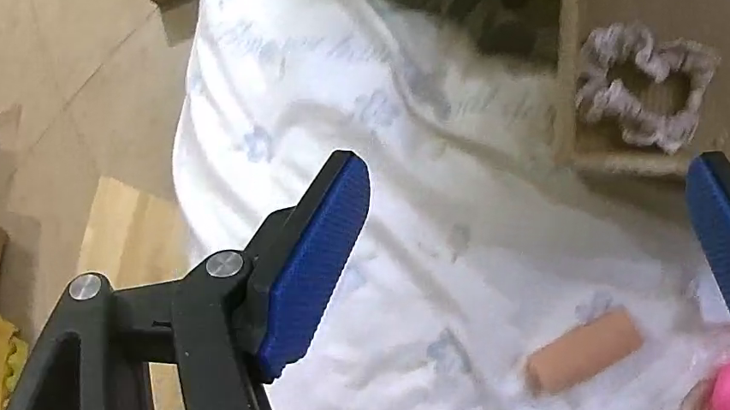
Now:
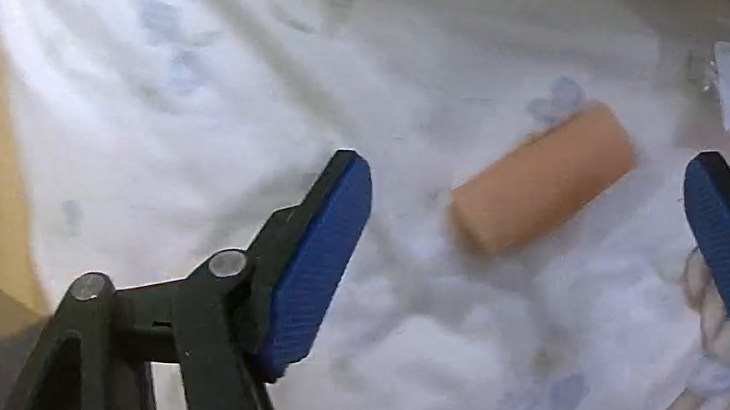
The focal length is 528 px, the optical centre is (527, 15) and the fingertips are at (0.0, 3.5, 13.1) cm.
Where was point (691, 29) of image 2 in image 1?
[684, 259]
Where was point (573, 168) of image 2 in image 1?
[604, 343]
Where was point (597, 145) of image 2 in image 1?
[619, 331]
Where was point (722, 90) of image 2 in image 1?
[701, 298]
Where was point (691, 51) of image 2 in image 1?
[683, 273]
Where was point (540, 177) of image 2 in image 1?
[581, 348]
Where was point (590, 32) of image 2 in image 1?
[616, 263]
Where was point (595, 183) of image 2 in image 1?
[618, 353]
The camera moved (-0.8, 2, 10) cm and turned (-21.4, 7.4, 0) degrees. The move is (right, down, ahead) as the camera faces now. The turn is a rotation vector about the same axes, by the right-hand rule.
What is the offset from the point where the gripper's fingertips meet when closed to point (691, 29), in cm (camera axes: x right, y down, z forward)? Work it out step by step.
Match in image 1: (684, 259)
Lens distortion: too large to triangulate
Depth by eye ≈ 16.1 cm
Right of the camera ≈ 5.2 cm
Down from the camera ≈ 0.4 cm
From the fingertips = (right, down, depth) − fingertips = (5.2, 0.4, 16.1) − (0.0, 3.5, 13.1) = (5.2, -3.1, 3.0) cm
Would closing now pinch that exact spot? no
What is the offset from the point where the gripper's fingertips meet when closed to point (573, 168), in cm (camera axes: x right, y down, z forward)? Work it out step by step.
Match in image 1: (604, 343)
Lens distortion: too large to triangulate
Depth by eye ≈ 13.9 cm
Right of the camera ≈ 1.3 cm
Down from the camera ≈ 4.2 cm
From the fingertips = (right, down, depth) − fingertips = (1.3, 4.2, 13.9) − (0.0, 3.5, 13.1) = (1.3, 0.7, 0.8) cm
Would closing now pinch that exact spot? maybe
